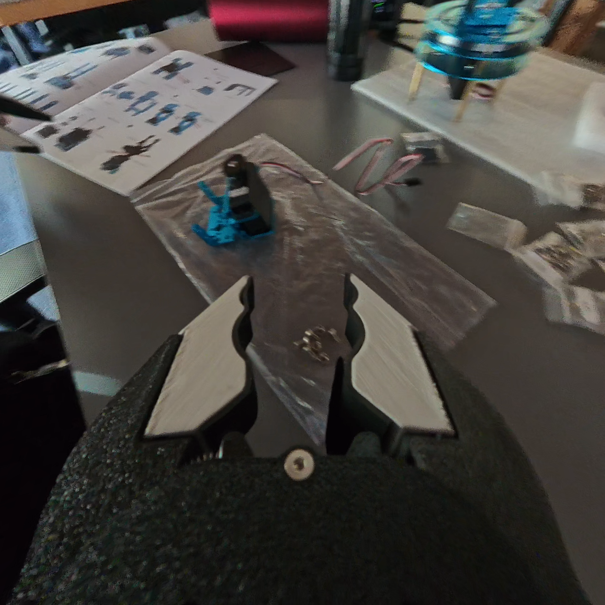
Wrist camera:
- How do the surface at (68,107) and the surface at (484,264) compare, which is closer to the camera?
- the surface at (484,264)
- The surface at (591,385) is how far from the camera? Give it in cm.
- 16.7 centimetres
- Checking: how far is the surface at (316,37) from my camera right now? Give it in cm.
- 43.1 centimetres
- Could you estimate how far the surface at (479,48) is from the camera? Give it in cm.
- 25.4 centimetres
- Can you tell how far the surface at (546,158) is from the camera? Give it in cm.
- 27.1 centimetres
